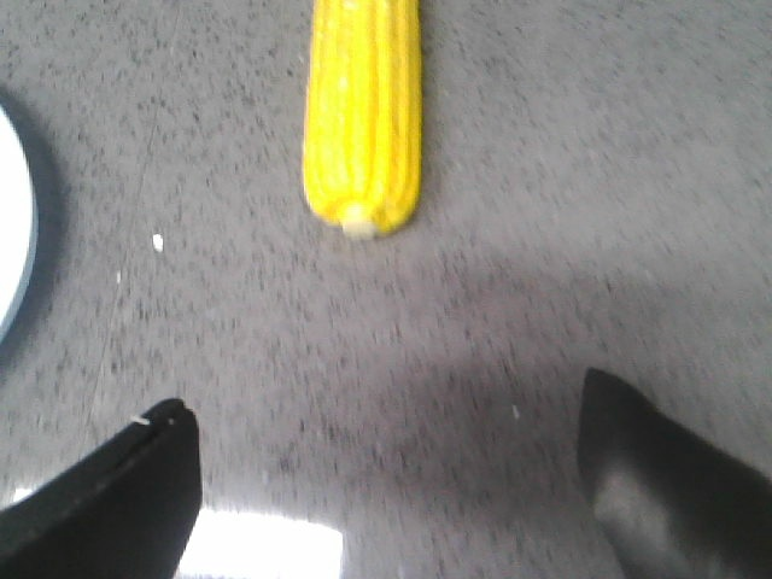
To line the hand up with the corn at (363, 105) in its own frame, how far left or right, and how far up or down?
1.2 cm left, 5.1 cm up.
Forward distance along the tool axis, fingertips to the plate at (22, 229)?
About 14.3 cm.
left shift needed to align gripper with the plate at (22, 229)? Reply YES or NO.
YES.
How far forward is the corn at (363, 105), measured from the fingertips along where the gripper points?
About 15.0 cm.
